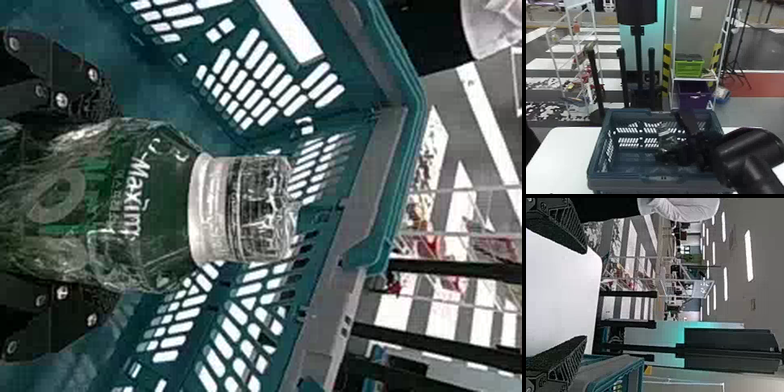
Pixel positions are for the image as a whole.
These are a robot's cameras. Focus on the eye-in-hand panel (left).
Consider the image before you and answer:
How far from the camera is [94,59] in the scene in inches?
14.11

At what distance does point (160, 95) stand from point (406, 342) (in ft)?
4.50

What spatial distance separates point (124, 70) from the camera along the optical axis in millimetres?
382

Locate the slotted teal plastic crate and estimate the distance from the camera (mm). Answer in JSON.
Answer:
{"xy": [400, 164], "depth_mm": 286}

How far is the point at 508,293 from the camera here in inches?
67.00

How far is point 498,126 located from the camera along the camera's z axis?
4.33m

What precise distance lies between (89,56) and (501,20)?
1162 millimetres

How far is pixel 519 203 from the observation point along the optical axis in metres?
4.75

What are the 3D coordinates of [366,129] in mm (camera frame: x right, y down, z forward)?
(98, -62, 334)

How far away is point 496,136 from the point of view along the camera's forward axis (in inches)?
167.61

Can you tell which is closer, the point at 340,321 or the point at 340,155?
the point at 340,321

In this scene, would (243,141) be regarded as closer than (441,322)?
Yes

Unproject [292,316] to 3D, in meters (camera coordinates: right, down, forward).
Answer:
(0.022, 0.085, 0.252)

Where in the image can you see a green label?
(108,211)

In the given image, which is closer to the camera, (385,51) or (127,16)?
(385,51)

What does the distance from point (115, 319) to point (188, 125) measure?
0.774 feet

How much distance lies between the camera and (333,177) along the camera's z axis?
324mm

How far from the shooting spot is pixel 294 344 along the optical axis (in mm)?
241

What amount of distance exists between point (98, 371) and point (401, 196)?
33.0 centimetres
